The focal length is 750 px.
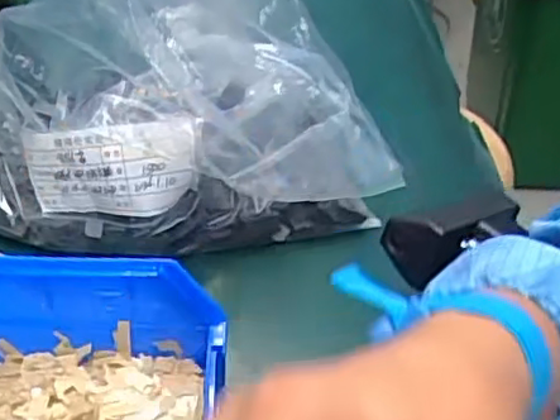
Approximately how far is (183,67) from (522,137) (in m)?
1.145

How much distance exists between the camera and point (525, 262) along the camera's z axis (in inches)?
11.61

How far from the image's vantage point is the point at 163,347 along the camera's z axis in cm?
34.9

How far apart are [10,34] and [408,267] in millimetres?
232

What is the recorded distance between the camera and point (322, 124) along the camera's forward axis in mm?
409

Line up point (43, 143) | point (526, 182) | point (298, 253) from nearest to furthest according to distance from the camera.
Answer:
point (43, 143) → point (298, 253) → point (526, 182)

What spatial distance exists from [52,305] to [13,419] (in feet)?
0.171

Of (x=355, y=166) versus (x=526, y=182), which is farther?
(x=526, y=182)

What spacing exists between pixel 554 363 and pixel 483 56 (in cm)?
138.4

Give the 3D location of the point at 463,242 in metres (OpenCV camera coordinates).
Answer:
(0.080, 0.014, 0.346)

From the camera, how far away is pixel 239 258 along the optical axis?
0.432 meters

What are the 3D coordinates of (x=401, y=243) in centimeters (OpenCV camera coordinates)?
(5.5, 1.5, 35.5)

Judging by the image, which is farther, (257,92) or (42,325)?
(257,92)

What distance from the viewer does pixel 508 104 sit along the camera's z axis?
1.356m

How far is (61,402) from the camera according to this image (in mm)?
327

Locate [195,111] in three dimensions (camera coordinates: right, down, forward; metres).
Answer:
(-0.043, -0.049, 0.370)

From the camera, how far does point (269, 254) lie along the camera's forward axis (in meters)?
0.437

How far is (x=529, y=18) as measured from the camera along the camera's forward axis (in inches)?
48.48

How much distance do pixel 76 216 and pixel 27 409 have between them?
0.390 feet

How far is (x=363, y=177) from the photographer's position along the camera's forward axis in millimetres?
409

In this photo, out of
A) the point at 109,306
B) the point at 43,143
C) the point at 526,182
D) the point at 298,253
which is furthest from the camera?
the point at 526,182

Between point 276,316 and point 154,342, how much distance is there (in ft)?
0.387
